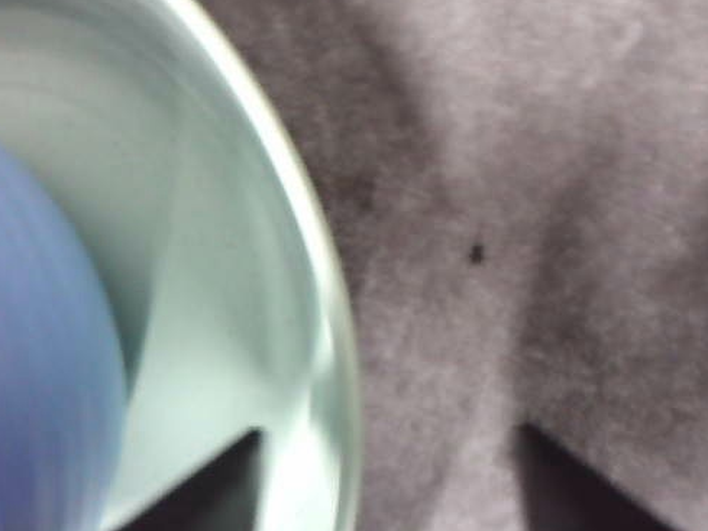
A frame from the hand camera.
> Estimate depth: the bowl at <0, 378>.
9.0cm.
> distance from camera to pixel <377, 80>?
12.3cm.
> Give me the range from the camera to pixel <141, 172>.
14.6cm.
> What's the extra depth of pixel <285, 323> beyond pixel <506, 44>?
2.4cm.
> Depth estimate for pixel <173, 36>, please.
13.7cm.
> Can you estimate how far pixel <506, 44> is from pixel <377, 80>?
2.4cm.
> Which of pixel <579, 456> or pixel <203, 501> is the shorter distance from the camera?
Pixel <203, 501>.
